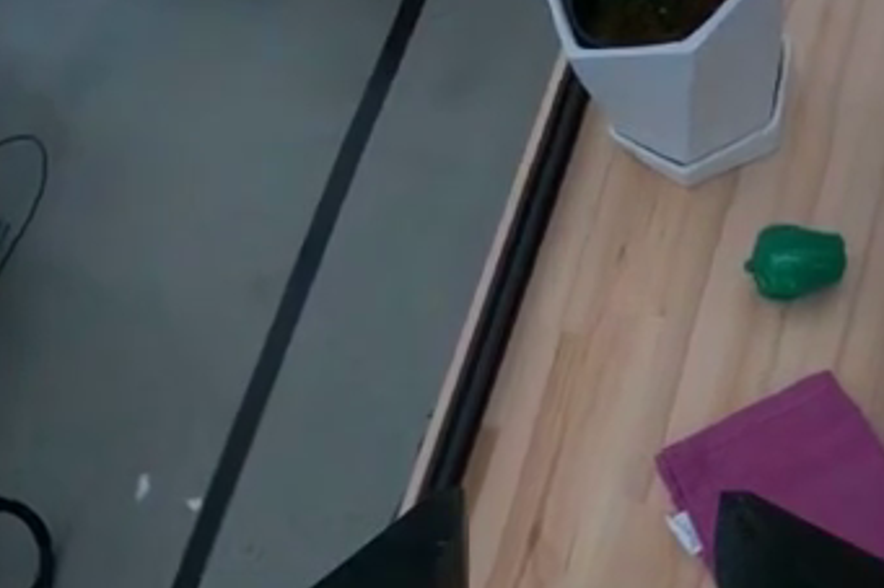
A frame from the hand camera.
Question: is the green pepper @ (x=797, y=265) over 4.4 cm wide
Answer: Yes

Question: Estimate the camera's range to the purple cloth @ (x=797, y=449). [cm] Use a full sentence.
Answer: The camera sees the purple cloth @ (x=797, y=449) at a depth of 49.1 cm.

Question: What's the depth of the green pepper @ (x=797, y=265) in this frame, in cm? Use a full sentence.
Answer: The distance between the lens and the green pepper @ (x=797, y=265) is 49.7 cm.

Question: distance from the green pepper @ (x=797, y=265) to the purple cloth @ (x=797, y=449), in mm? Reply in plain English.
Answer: Straight-line distance, the green pepper @ (x=797, y=265) to the purple cloth @ (x=797, y=449): 109 mm.

